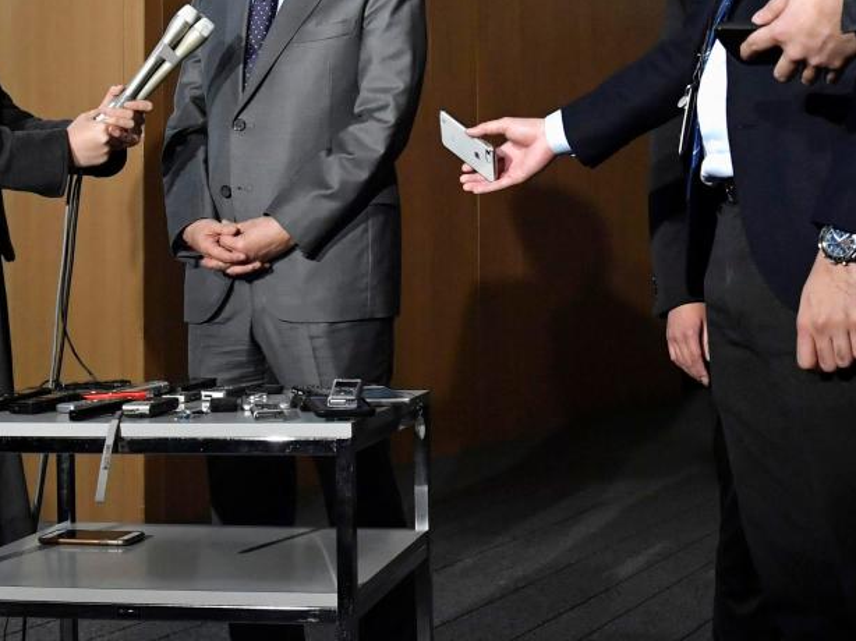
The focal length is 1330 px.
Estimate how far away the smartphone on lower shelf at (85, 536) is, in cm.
196.7
